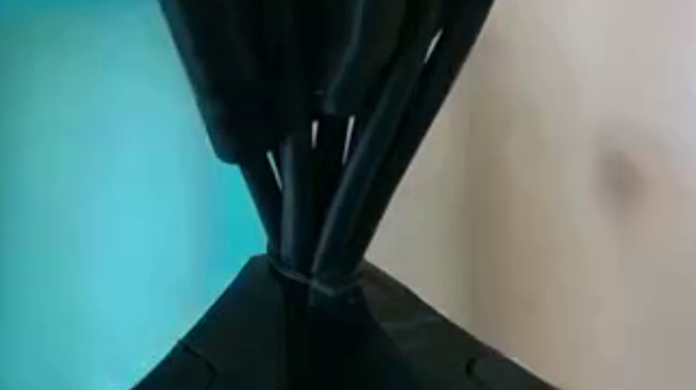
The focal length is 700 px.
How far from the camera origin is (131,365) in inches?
12.12

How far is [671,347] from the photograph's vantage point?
24.7 centimetres

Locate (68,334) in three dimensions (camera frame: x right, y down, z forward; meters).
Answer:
(-0.132, 0.066, 0.318)

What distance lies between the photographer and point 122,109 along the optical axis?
0.31 meters

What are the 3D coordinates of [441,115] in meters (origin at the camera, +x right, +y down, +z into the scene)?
(0.034, -0.030, 0.270)

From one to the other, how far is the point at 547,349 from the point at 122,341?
178 millimetres

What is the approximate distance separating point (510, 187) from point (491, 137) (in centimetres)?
1.9

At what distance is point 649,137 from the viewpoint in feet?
0.82

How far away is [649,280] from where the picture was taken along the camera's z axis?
249 mm

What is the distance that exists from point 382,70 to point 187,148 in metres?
0.22

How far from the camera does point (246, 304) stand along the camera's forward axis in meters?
0.09

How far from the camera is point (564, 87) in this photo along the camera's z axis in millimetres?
258

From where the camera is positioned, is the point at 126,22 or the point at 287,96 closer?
the point at 287,96

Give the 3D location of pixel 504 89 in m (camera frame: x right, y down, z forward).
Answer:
(0.055, -0.038, 0.264)

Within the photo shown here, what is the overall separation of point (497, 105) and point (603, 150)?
1.52 inches

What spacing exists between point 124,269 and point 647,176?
0.21 meters

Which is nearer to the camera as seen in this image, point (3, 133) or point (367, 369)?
point (367, 369)

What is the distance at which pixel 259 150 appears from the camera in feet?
0.31

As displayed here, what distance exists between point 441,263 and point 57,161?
0.18 metres

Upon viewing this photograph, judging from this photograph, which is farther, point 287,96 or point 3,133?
point 3,133

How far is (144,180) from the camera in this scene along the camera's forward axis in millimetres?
308
